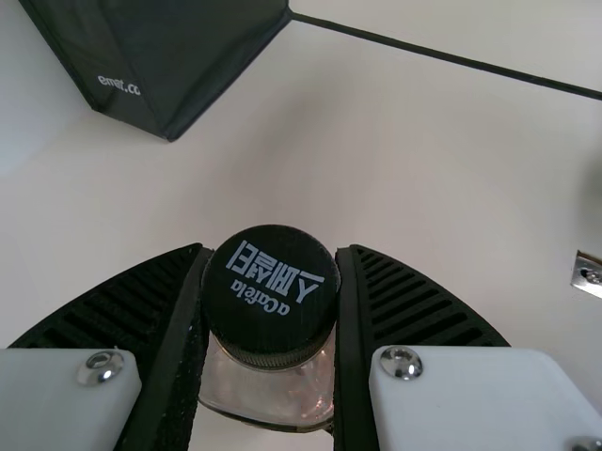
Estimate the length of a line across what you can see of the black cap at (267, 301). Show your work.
Actual size ~ 4.0 cm
Endpoints: (259, 366), (278, 225)
Size in the image = sqrt((278 - 259)**2 + (366 - 225)**2) = 142 px
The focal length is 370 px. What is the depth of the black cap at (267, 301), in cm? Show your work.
Depth = focal length * actual size / size in the image = 370 * 4.0 / 142 = 10.4 cm
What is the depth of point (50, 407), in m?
0.059
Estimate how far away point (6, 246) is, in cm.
36.0
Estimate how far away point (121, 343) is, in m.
0.079
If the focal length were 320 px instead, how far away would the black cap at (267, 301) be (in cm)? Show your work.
Depth = focal length * actual size / size in the image = 320 * 4.0 / 142 = 9.0 cm
